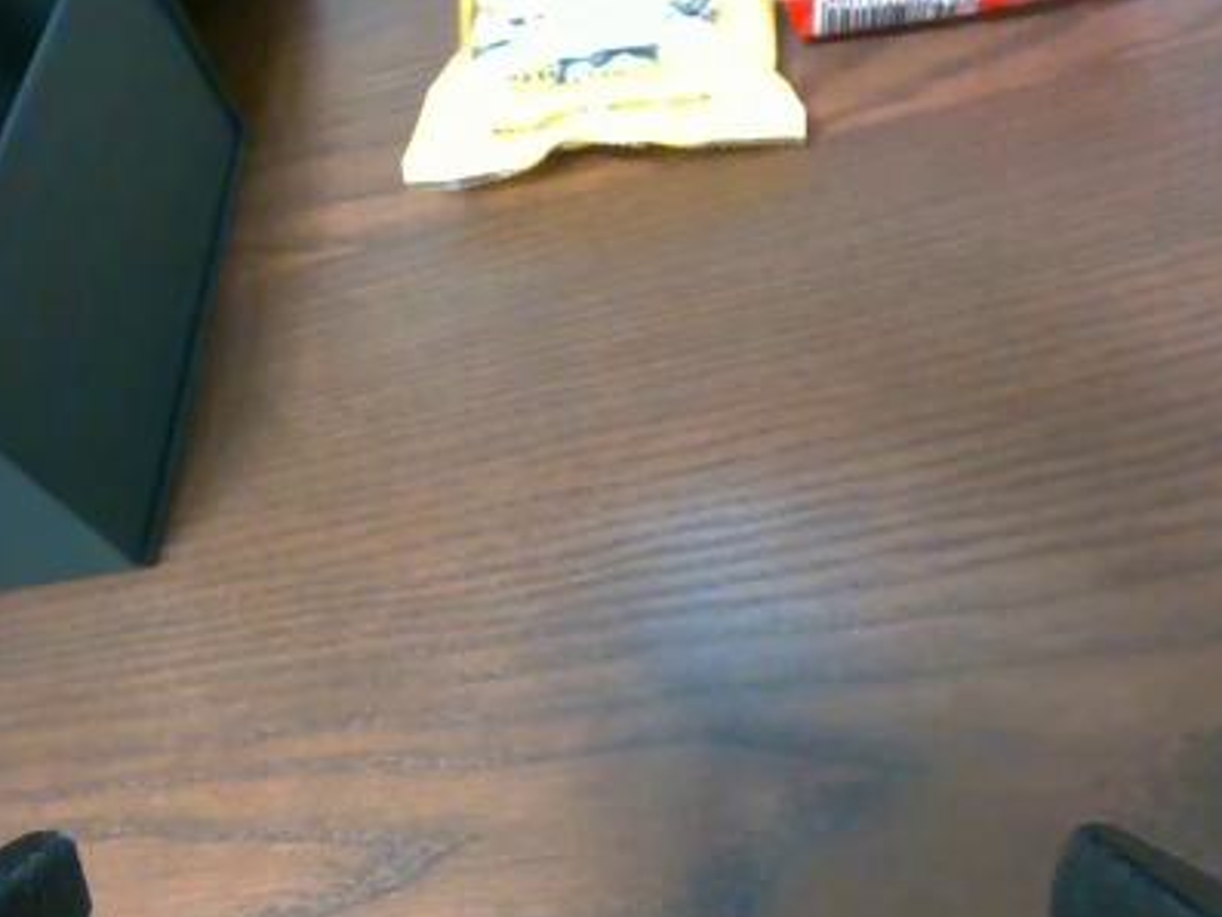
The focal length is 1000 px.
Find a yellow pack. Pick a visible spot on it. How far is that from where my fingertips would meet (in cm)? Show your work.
Where the fingertips would meet: pixel (552, 910), depth ≈ 9.5 cm
Yellow pack: pixel (586, 69), depth ≈ 27.6 cm
Ahead = object depth - fingertip depth = 27.6 - 9.5 = 18.1 cm
Right of the fingertips ≈ 0.9 cm
Down from the fingertips ≈ -16.6 cm
Distance = √(ahead² + right² + down²) = √(18.1² + 0.9² + (-16.6)²) = 24.6 cm
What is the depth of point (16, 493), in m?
0.22
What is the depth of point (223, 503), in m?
0.26
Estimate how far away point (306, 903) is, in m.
0.20
